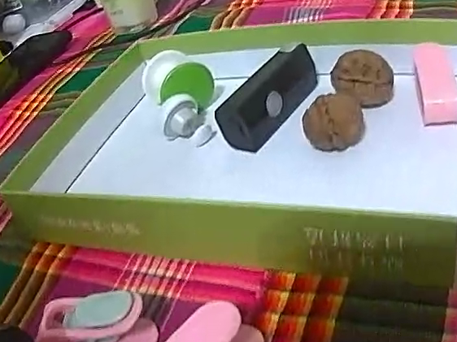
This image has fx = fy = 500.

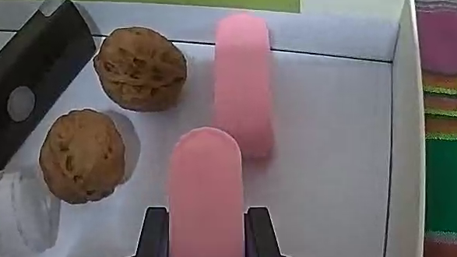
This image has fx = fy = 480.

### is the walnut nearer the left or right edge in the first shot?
Right

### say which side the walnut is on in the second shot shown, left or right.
Left

